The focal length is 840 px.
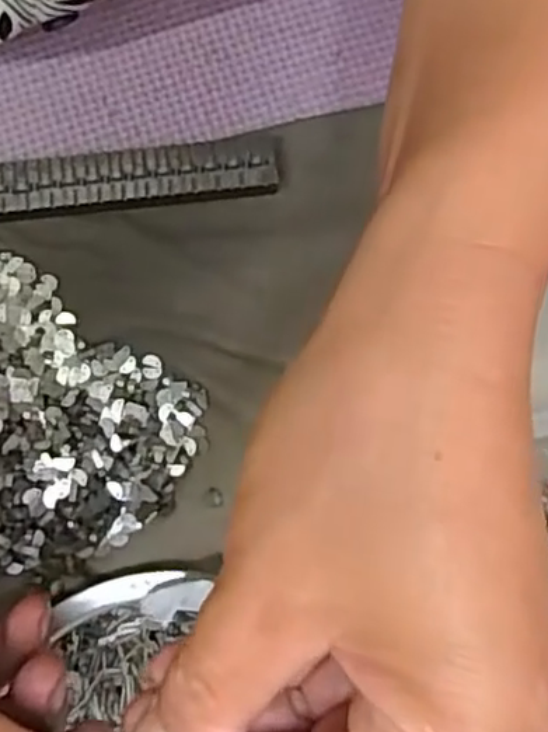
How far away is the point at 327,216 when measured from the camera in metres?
0.287

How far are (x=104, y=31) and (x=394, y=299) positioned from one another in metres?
0.202

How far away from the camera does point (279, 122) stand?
0.973 ft

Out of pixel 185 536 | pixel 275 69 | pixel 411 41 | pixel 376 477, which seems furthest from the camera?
pixel 275 69

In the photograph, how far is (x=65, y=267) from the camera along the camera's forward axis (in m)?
0.282

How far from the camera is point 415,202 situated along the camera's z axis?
15.5 centimetres

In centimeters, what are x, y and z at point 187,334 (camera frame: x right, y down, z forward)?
(-2.9, -1.1, 28.1)

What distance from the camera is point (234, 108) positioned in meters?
0.296

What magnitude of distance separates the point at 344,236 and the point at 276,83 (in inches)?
2.48

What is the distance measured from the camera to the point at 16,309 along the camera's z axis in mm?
277

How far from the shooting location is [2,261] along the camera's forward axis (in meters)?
0.280

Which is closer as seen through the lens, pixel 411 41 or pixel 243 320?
pixel 411 41

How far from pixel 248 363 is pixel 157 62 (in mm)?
115

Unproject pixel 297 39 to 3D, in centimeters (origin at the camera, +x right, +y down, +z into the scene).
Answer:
(0.9, -11.9, 30.1)

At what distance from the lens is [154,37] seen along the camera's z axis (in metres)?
0.298

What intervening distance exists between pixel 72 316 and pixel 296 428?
14.9 cm

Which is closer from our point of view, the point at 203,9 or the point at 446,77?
the point at 446,77

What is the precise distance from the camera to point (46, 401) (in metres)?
0.272

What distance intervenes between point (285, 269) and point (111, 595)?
11.8 cm

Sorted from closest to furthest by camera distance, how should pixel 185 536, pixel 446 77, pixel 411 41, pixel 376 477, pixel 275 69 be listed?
pixel 376 477 < pixel 446 77 < pixel 411 41 < pixel 185 536 < pixel 275 69

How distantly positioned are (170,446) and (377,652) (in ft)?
0.471

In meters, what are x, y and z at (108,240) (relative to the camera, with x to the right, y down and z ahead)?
(-0.057, -0.043, 0.285)

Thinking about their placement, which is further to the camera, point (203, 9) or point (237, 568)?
point (203, 9)
